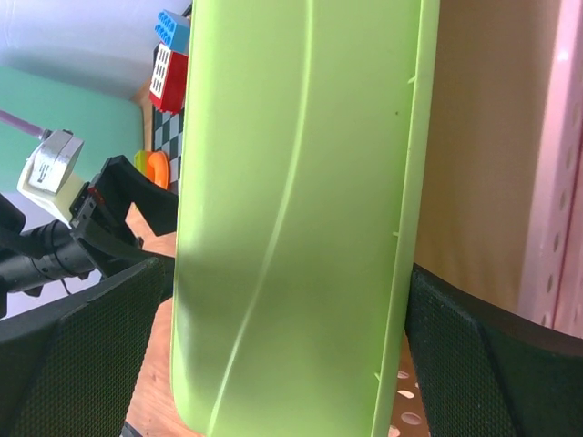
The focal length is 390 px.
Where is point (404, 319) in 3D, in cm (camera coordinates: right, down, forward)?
(3.7, 3.3, 12.9)

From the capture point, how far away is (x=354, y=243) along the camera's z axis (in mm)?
129

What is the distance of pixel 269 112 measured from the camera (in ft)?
0.422

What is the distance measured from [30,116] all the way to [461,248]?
742 mm

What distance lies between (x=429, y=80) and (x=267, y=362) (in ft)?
0.354

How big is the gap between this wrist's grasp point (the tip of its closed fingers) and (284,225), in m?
0.024

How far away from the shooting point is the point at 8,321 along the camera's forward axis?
84 mm

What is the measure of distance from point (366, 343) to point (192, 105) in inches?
4.00

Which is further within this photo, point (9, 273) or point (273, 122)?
point (9, 273)

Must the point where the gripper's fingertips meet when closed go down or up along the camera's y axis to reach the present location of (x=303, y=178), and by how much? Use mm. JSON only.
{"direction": "up", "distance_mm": 32}

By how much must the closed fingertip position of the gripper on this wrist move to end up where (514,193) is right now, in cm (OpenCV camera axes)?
(13.0, -3.3, 6.8)

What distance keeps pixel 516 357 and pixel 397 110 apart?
0.079 meters

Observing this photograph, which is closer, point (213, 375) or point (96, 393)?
point (96, 393)

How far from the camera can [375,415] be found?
13.4cm

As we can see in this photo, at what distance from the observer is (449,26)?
23.9cm

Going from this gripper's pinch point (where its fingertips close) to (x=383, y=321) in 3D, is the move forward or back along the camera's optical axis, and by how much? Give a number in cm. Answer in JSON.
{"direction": "back", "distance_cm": 1.8}

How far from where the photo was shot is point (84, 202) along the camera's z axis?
1.165 feet

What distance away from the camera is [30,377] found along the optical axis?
7.6 centimetres

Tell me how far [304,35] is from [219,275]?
0.085 meters

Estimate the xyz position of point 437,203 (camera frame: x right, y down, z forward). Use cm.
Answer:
(9.3, -1.0, 24.9)

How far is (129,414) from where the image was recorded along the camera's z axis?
78.7 cm

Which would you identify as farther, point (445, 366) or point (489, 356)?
point (445, 366)

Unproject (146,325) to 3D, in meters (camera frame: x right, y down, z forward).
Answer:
(-0.049, 0.036, 0.133)

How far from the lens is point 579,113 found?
132 millimetres

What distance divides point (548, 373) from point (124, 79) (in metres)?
0.909

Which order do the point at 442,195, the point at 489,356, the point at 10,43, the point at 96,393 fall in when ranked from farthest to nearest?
the point at 10,43
the point at 442,195
the point at 96,393
the point at 489,356

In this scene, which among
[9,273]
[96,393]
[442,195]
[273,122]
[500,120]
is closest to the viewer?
[96,393]
